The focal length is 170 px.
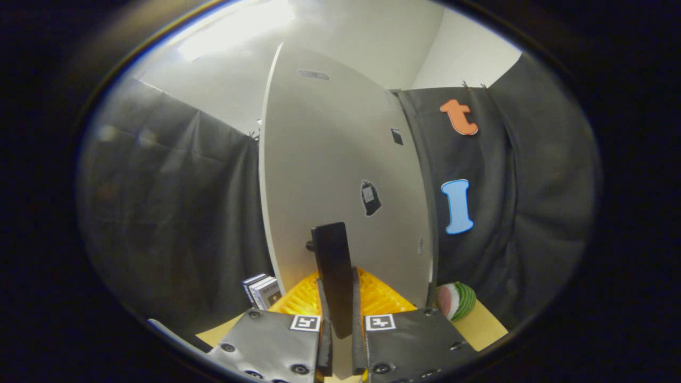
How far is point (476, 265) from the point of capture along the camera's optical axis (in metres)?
0.680

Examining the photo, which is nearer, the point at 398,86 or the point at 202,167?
the point at 202,167

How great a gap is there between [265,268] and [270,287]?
15.01 inches

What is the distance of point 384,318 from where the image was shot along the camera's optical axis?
0.205 feet

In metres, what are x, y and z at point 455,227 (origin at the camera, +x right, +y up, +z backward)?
(0.560, -0.172, -0.752)

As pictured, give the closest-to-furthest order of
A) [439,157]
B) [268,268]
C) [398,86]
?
[439,157], [268,268], [398,86]

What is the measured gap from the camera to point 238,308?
602 millimetres

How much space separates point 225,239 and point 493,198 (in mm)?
1374

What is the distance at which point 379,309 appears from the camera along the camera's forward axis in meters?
0.079

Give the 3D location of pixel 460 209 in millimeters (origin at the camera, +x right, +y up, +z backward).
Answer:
(577, -66, -737)

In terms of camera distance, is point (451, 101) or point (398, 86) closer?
point (451, 101)

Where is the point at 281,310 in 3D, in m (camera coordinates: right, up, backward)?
(-0.036, -0.074, -0.075)

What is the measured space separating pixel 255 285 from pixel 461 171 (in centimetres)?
111.0

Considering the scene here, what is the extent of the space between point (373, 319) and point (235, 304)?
0.979 meters

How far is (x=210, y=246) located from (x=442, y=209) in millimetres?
1169

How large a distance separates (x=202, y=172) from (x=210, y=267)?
523mm

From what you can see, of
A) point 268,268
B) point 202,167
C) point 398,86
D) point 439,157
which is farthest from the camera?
point 398,86

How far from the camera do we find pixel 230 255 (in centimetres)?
70.5

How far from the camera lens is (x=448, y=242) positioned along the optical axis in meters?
0.769

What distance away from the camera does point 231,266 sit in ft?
2.258

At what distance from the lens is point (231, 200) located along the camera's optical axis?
2.645 ft

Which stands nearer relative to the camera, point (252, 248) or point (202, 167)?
point (202, 167)

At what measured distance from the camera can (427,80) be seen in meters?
1.339
